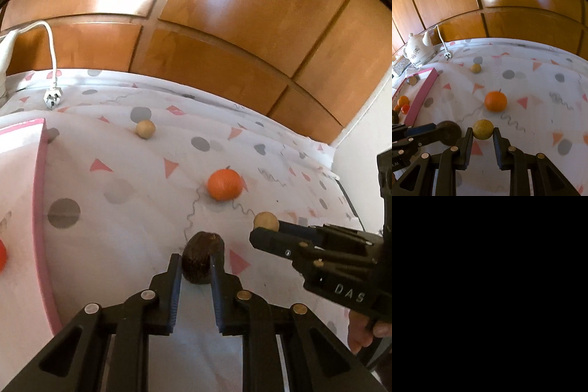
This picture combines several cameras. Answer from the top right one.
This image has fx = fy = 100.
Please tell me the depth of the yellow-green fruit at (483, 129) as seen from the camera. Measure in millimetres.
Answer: 108 mm.
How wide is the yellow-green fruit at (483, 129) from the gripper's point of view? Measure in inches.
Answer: 1.0 in.
